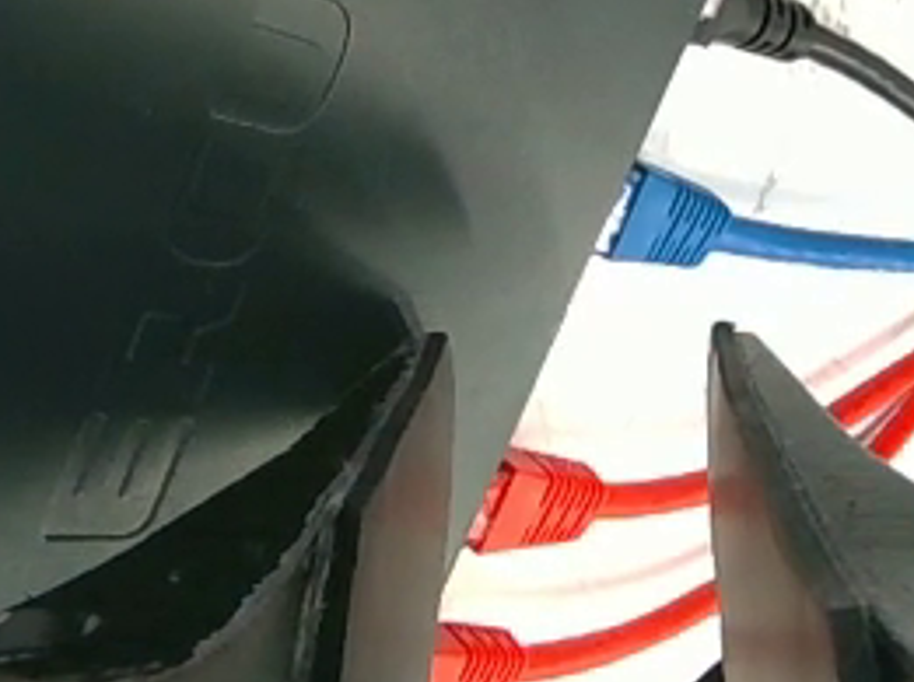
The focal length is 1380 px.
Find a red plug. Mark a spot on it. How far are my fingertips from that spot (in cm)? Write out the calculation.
Where the fingertips would meet: at (572, 369), depth ≈ 14.9 cm
Red plug: at (541, 505), depth ≈ 18.9 cm
Forward = object depth - fingertip depth = 18.9 - 14.9 = 4.0 cm
Right of the fingertips ≈ -0.5 cm
Down from the fingertips ≈ 2.4 cm
Straight-line distance = √(forward² + right² + down²) = √(4.0² + (-0.5)² + 2.4²) = 4.7 cm
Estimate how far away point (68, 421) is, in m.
0.124
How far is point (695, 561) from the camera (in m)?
0.255
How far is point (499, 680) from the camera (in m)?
0.201
